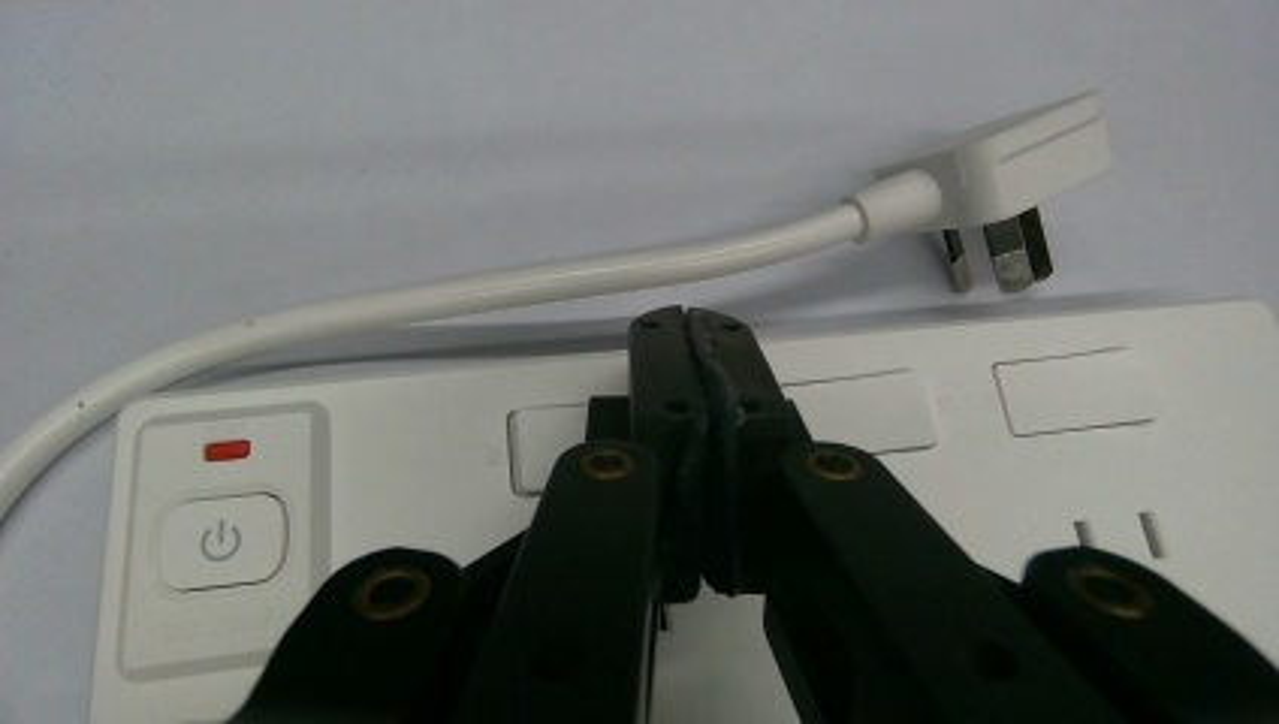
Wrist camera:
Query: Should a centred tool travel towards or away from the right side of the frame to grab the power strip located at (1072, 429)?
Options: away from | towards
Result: towards
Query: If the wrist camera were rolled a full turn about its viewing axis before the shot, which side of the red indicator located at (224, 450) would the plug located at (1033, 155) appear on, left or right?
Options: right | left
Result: right
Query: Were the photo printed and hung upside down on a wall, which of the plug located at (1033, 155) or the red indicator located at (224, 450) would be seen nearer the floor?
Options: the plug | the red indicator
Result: the plug
